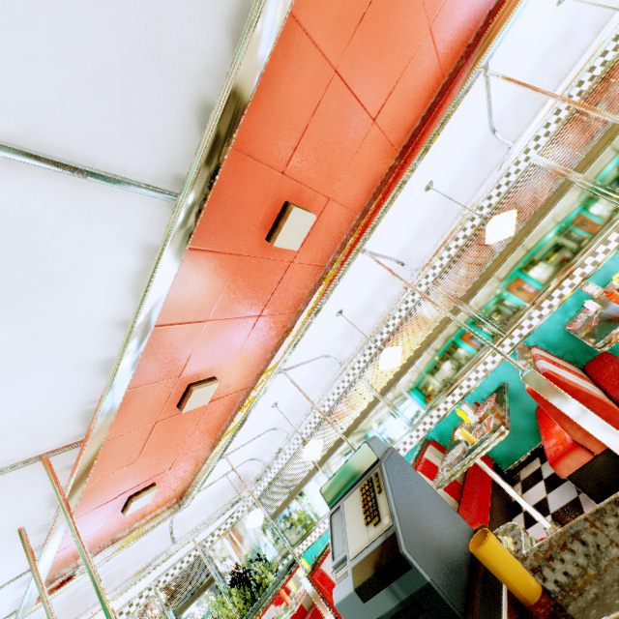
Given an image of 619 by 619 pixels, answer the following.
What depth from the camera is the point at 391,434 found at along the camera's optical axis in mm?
5234

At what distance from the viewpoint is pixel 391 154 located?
2.93 meters

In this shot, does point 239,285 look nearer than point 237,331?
Yes

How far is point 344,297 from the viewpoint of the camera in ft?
13.9

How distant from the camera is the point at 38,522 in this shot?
260 cm

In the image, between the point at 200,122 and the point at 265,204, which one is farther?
the point at 265,204

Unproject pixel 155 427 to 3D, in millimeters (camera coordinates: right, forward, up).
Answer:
(-1572, 3154, -1198)

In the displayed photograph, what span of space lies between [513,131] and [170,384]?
5055 millimetres

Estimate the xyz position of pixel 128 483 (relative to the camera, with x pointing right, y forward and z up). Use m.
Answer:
(-2.10, 3.58, -2.01)

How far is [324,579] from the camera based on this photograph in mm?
4250

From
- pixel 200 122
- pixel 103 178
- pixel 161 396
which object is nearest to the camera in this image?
pixel 103 178

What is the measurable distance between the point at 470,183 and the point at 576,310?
2117mm

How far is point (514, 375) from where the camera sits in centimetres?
423

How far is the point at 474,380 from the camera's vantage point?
448 centimetres

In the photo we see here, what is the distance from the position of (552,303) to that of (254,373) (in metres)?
3.95

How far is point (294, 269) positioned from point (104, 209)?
6.07ft

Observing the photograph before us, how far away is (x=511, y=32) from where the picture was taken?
2.79 metres

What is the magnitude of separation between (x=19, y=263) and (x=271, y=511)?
7.09m

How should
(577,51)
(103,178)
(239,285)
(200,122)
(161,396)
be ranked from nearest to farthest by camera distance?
1. (103,178)
2. (200,122)
3. (239,285)
4. (161,396)
5. (577,51)

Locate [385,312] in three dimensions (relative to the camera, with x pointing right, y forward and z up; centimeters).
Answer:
(123, 502, -5)

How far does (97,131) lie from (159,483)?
177 inches

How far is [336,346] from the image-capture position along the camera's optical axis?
5.38m

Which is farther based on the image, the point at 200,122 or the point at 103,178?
the point at 200,122
